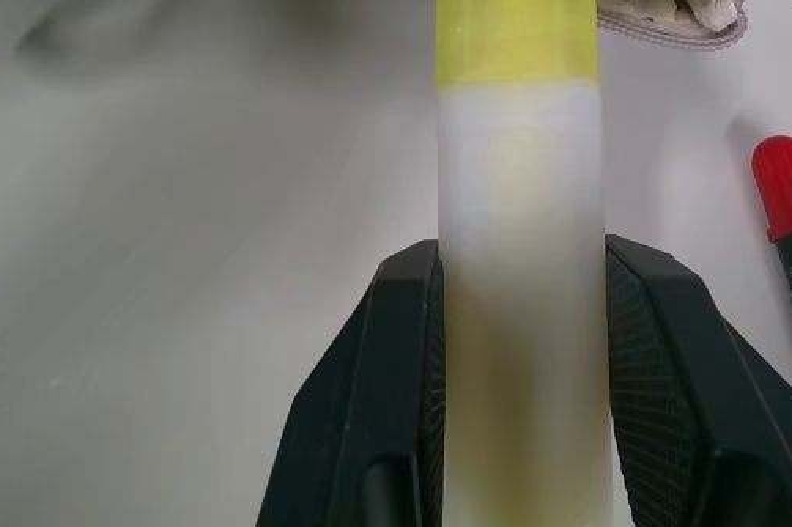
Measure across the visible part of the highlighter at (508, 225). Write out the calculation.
True size ~ 2.3 cm
Edges: (440, 226), (602, 224)
Size in pixels = sqrt((602 - 440)**2 + (226 - 224)**2) = 162 px
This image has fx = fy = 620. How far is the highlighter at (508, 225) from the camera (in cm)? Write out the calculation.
Distance from the camera = focal length * true size / size in pixels = 620 * 2.3 / 162 = 8.8 cm
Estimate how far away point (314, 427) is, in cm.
6.2
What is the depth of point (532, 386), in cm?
8.4
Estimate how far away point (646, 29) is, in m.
0.136
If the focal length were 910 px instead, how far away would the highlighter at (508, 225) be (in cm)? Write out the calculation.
Distance from the camera = focal length * true size / size in pixels = 910 * 2.3 / 162 = 12.9 cm
